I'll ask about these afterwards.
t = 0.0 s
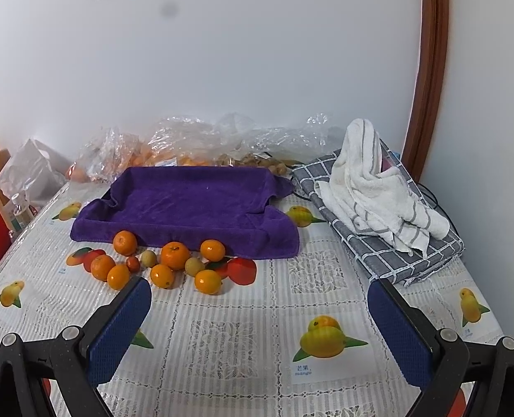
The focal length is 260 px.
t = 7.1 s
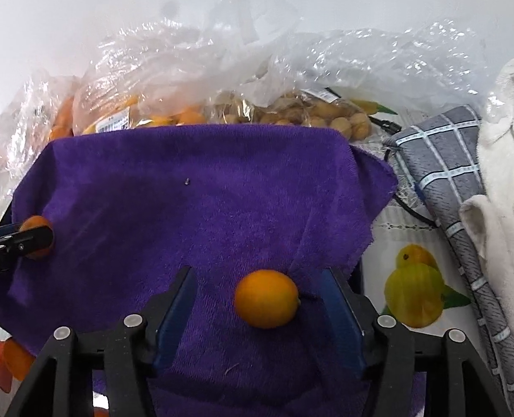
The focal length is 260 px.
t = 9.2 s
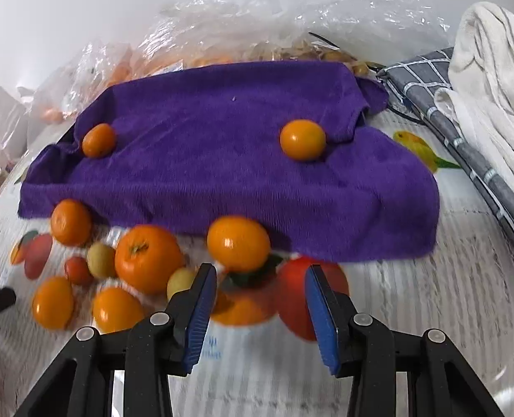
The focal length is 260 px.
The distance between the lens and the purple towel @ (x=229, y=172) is 0.20 metres.
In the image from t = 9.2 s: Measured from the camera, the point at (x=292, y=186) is 0.14 metres away.
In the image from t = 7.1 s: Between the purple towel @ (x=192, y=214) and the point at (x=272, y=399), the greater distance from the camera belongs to the purple towel @ (x=192, y=214).
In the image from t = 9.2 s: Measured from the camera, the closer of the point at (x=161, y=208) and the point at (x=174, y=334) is the point at (x=174, y=334).
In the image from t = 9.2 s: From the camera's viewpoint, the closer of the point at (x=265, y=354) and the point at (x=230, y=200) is the point at (x=265, y=354).
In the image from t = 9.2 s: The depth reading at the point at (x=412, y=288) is 0.13 metres.
